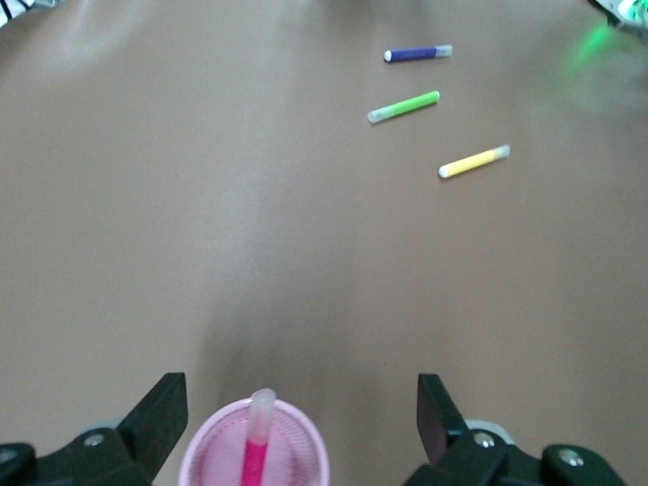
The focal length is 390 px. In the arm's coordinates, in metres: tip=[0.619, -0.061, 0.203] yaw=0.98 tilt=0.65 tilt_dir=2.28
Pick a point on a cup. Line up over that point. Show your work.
Cup: at (305, 457)
Where the gripper would land: (271, 437)
Offset right in the image ≈ 0.024 m
Offset up in the image ≈ -0.015 m
Image right, in the arm's axes = (cos(yaw), sin(yaw)) = (cos(0.98), sin(0.98)) = (0.557, 0.830)
Image up, in the arm's axes = (-sin(yaw), cos(yaw)) = (-0.830, 0.557)
Move = offset right × image right + offset up × image up = 0.024 × (0.557, 0.830) + (-0.015) × (-0.830, 0.557) = (0.026, 0.012) m
Target = tip + move = (0.619, -0.061) + (0.026, 0.012) = (0.645, -0.049) m
Distance to move = √(0.026² + 0.012²) = 0.029 m
Lined up already (within 0.02 m)? 0.029 ≥ 0.02, so no
